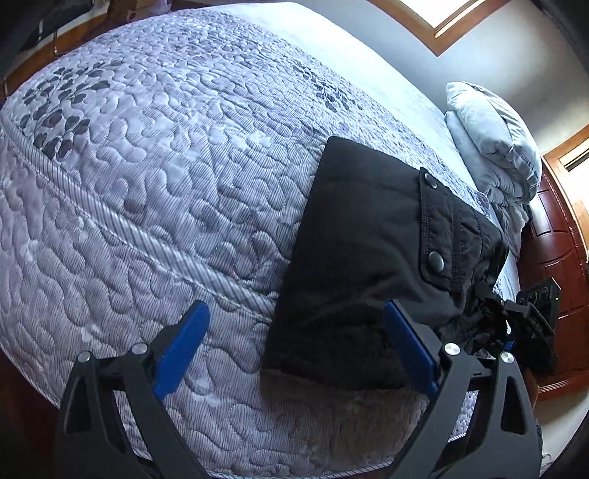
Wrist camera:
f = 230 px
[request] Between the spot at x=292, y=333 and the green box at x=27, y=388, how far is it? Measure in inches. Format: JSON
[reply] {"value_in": null}
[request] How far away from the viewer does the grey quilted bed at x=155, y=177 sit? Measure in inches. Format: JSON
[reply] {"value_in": 5.8}
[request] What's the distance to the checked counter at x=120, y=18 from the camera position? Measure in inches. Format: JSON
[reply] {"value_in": null}
